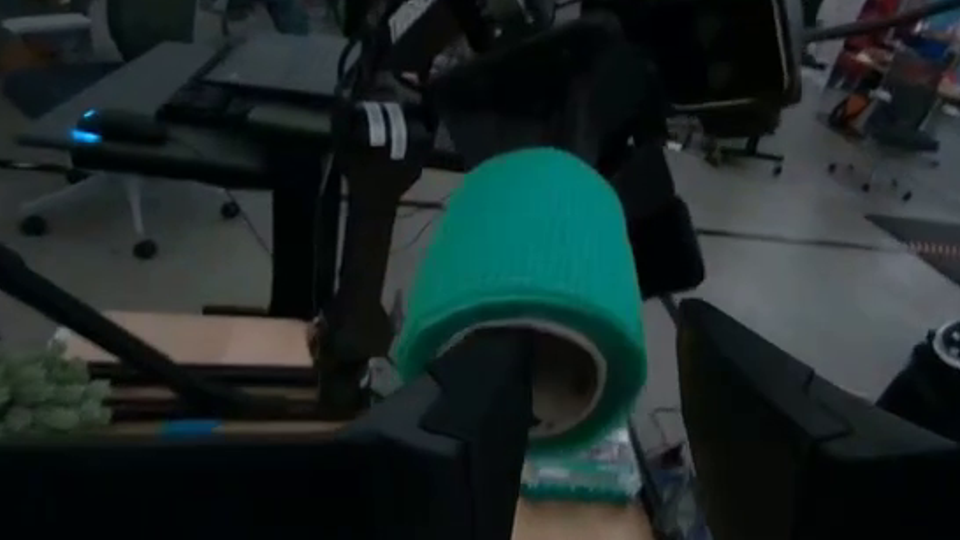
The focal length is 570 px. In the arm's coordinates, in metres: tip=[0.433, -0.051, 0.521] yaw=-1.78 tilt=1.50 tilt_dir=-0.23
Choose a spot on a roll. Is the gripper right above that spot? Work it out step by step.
Roll: at (526, 287)
Where the gripper would land: (594, 322)
Error right in the picture ≈ -0.016 m
Error up in the picture ≈ -0.012 m (measured in the arm's xy plane; from this camera angle, the point appears above the landing spot)
Picture right, in the arm's axes = (cos(yaw), sin(yaw)) = (cos(-1.78), sin(-1.78)) = (-0.208, -0.978)
Picture up, in the arm's axes = (-sin(yaw), cos(yaw)) = (0.978, -0.208)
Move = error right · picture right + error up · picture up = -0.016 · (-0.208, -0.978) + (-0.012) · (0.978, -0.208) = (-0.008, 0.018) m
Target = tip + move = (0.433, -0.051) + (-0.008, 0.018) = (0.425, -0.033) m
Length of the move = √((-0.008)² + 0.018²) = 0.01970 m
Lined up (within 0.02 m)? 0.01970 < 0.02, so yes
